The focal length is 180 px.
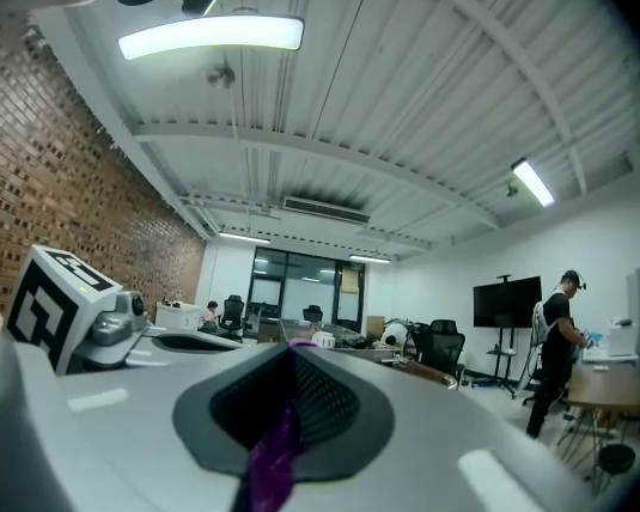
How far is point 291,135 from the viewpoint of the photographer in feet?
5.837

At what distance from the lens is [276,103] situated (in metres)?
1.409

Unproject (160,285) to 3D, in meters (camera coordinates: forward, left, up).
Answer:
(2.395, 2.702, -0.586)

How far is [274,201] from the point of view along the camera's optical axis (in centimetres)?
303.5

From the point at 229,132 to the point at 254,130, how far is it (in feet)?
0.939

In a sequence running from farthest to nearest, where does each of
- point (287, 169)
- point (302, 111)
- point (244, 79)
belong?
point (287, 169)
point (302, 111)
point (244, 79)

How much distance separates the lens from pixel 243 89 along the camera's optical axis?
120.8 centimetres

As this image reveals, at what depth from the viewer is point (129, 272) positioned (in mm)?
1664

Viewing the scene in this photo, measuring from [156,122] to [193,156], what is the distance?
683 millimetres

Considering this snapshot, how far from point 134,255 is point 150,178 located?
1.146 metres

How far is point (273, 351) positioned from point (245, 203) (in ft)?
10.754

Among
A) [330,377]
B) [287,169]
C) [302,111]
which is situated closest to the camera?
[330,377]

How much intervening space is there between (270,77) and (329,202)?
2.105m

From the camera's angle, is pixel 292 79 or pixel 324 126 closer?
pixel 292 79

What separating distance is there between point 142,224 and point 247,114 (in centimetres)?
214.9

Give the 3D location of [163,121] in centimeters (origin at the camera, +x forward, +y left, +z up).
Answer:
(129.1, 184.7, 158.5)

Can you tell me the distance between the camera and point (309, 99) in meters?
1.403

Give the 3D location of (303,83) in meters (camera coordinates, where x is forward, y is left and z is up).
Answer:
(1.230, 0.107, 1.602)

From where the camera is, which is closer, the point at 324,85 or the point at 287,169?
the point at 324,85

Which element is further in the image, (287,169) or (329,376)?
(287,169)

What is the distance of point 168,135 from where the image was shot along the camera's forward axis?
1.334 meters

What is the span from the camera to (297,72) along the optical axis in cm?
112.3

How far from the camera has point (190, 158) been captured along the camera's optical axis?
6.247 ft
